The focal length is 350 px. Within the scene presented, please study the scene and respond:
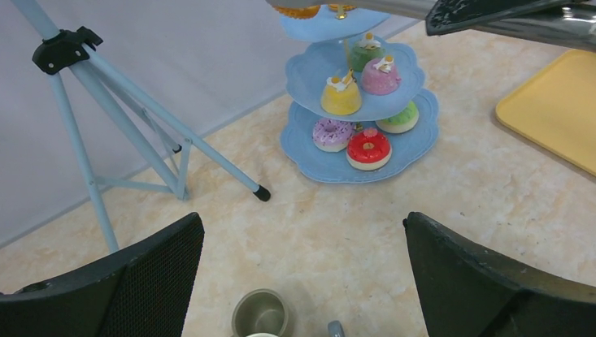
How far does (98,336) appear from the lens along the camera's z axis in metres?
0.073

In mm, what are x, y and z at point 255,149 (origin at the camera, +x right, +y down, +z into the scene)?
(-76, -33, 635)

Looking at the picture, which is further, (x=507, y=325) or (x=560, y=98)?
(x=560, y=98)

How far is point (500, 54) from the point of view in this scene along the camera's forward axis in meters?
0.631

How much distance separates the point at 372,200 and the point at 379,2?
12.06 inches

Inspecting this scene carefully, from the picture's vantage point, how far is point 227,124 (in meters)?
0.702

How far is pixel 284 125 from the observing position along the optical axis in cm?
65.5

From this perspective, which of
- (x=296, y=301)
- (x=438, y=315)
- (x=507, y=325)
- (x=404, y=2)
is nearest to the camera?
(x=507, y=325)

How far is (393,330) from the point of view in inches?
15.66

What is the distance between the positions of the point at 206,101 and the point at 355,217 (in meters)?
0.376

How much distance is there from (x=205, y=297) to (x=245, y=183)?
0.170 meters

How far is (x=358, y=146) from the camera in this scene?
535mm

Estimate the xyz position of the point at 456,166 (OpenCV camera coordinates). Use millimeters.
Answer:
(232, -2, 509)

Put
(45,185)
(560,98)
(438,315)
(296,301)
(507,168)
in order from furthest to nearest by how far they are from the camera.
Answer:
(45,185) > (560,98) > (507,168) > (296,301) > (438,315)

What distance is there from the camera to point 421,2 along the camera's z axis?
239 mm

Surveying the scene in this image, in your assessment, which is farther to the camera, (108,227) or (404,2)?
(108,227)

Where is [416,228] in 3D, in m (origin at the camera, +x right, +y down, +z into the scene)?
(0.045, 0.023, 0.133)

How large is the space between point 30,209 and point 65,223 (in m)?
0.078

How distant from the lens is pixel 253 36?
649 mm

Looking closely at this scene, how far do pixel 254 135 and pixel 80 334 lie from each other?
0.599m

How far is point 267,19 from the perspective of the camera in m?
0.640

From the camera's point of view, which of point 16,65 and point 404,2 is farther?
point 16,65

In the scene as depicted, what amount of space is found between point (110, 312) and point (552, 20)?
250 millimetres
